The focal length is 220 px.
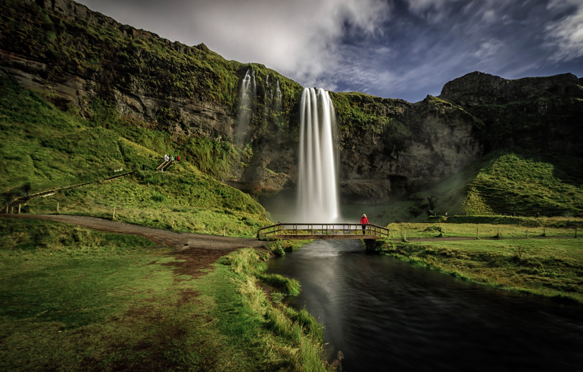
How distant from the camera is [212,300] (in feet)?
25.3

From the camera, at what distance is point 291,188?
2067 inches

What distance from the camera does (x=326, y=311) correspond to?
1082 cm

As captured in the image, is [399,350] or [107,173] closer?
[399,350]

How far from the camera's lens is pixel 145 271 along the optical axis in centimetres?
1013

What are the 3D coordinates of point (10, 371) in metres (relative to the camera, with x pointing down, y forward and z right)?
(3.06, 3.65, -4.64)

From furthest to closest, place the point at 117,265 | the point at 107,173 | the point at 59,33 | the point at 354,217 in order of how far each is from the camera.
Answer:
the point at 354,217 > the point at 59,33 > the point at 107,173 > the point at 117,265

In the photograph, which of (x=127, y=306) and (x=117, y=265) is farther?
(x=117, y=265)

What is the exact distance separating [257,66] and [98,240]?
47282mm

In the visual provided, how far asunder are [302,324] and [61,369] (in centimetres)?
664

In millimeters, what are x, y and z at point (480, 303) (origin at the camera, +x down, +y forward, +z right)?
(6165, 11602, 9932)

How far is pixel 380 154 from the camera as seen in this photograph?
197ft

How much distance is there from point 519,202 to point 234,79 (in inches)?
2358

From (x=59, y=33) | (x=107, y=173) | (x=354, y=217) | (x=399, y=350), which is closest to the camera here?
(x=399, y=350)

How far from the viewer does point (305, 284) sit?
47.2 ft

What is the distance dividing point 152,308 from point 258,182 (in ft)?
138

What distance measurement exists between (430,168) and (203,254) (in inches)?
2528

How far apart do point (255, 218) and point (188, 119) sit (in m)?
24.0

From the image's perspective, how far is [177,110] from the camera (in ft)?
136

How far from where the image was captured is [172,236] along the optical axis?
61.7ft

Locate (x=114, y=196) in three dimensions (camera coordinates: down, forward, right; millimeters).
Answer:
(1178, 24391, -19560)

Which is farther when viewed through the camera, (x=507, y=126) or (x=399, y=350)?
(x=507, y=126)

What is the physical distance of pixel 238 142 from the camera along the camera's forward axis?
1843 inches
